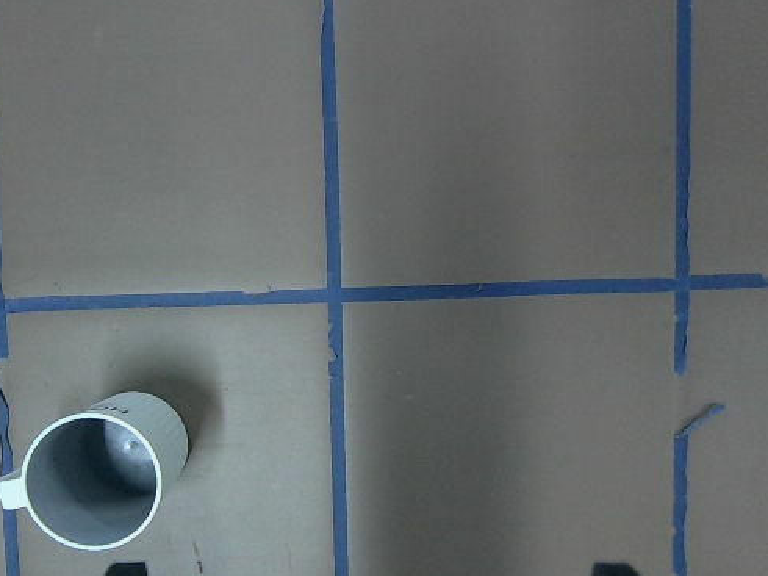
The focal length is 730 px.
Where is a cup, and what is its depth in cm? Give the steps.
Location: (96, 473)
Edge pixels: (47, 531), (162, 401)
Size in the image = sqrt((162 - 47)^2 + (531 - 401)^2) = 174 px
True size: about 11.2 cm
Depth = focal length * true size / size in the image = 730 * 11.2 / 174 = 47.0 cm
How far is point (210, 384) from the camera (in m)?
0.518
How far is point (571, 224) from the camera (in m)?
0.499
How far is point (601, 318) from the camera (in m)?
0.503
